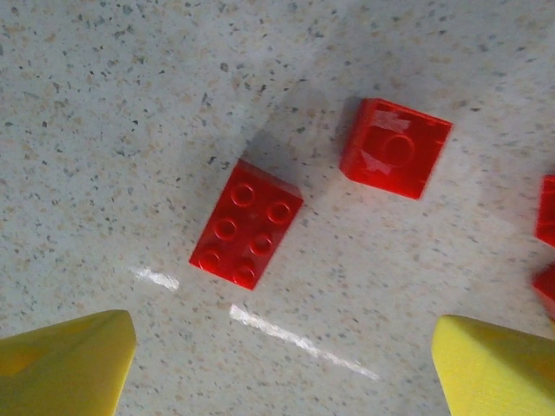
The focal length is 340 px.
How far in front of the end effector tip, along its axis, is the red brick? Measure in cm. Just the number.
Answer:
5.3
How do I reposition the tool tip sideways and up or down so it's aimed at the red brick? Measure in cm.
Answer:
1.4 to the left and 0.4 up
